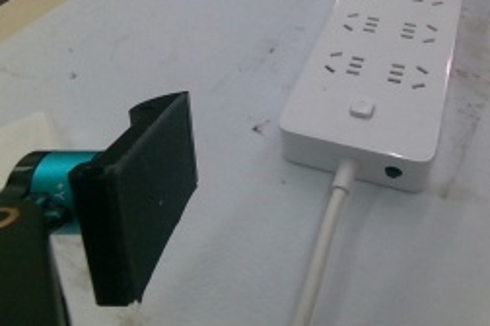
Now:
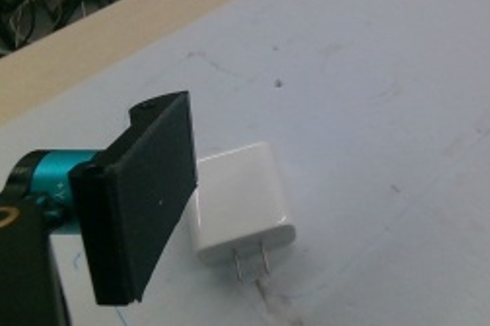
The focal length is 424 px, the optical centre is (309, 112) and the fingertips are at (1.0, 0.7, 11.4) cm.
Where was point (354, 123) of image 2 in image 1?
[138, 88]
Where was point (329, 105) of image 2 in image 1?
[117, 81]
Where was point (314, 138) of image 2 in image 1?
[103, 108]
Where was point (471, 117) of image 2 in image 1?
[234, 61]
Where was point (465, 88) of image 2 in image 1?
[230, 42]
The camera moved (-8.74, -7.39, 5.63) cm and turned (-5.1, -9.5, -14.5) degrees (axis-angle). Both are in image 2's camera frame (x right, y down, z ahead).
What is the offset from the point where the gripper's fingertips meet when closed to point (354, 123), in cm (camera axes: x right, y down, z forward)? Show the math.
Same point in image 1: (138, 88)
Lens distortion: small
With the camera's turn undone = (138, 88) rotated by (5.1, 9.5, 14.5) degrees = (228, 20)
Shift in x = 228 - 354 = -126 px
Pixels from centre = 228 - 309 = -81 px
Depth = (focal length * move right - pixels from centre * move ahead) / shift = (424 * (-8.74) - (-81) * 5.63) / (-126) = (-3705.76 - (-456.03)) / (-126) = -3249.73 / (-126) = 25.8 cm
Right of the camera = (x - centre x) * depth / focal length = (354 - 309) * 25.8 / 424 = 2.7 cm
Down from the camera = (y - centre y) * depth / focal length = (123 - 112) * 25.8 / 424 = 0.7 cm
Offset = (right, down, depth) - fingertips = (2.7, 0.7, 25.8) - (1.0, 0.7, 11.4) = (1.7, 0.0, 14.4) cm
If I closed now, would that point be between the fingertips? no
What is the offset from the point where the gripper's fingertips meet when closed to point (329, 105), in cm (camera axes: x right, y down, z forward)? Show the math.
Same point in image 1: (117, 81)
Lens distortion: small
With the camera's turn undone = (117, 81) rotated by (5.1, 9.5, 14.5) degrees = (211, 9)
Shift in x = 211 - 329 = -118 px
Pixels from centre = 211 - 309 = -98 px
Depth = (focal length * move right - pixels from centre * move ahead) / shift = (424 * (-8.74) - (-98) * 5.63) / (-118) = (-3705.76 - (-551.74)) / (-118) = -3154.02 / (-118) = 26.7 cm
Right of the camera = (x - centre x) * depth / focal length = (329 - 309) * 26.7 / 424 = 1.3 cm
Down from the camera = (y - centre y) * depth / focal length = (105 - 112) * 26.7 / 424 = -0.4 cm
Offset = (right, down, depth) - fingertips = (1.3, -0.4, 26.7) - (1.0, 0.7, 11.4) = (0.3, -1.1, 15.3) cm
If I closed now, would that point be between the fingertips? no
